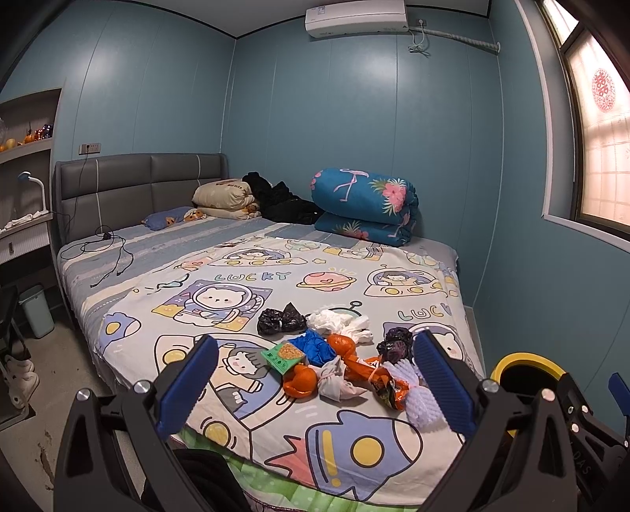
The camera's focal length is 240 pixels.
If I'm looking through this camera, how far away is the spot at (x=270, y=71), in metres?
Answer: It's about 1.821 metres away.
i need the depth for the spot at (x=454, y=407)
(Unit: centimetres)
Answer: 6.9 centimetres from the camera.
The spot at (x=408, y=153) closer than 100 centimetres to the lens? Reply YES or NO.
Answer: NO
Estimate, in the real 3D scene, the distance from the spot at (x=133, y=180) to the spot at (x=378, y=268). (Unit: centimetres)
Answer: Roughly 197.5 centimetres.
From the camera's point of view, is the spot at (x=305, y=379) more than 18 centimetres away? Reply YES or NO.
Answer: YES
